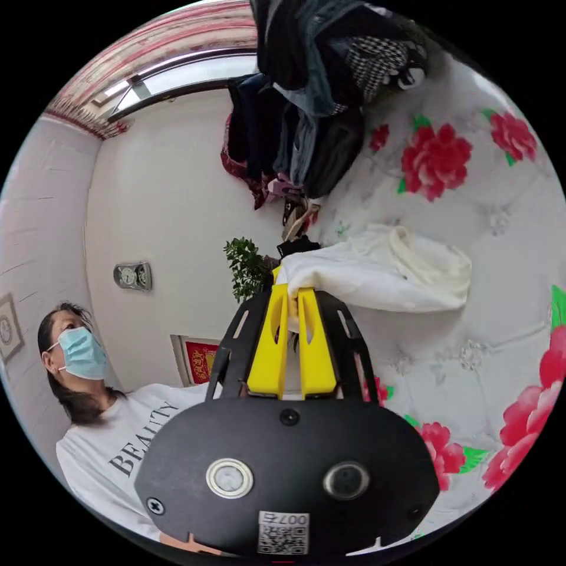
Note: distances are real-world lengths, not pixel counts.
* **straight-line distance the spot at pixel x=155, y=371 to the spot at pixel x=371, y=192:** 2605 mm
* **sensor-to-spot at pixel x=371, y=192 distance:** 290 mm
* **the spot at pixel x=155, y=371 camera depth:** 1635 mm
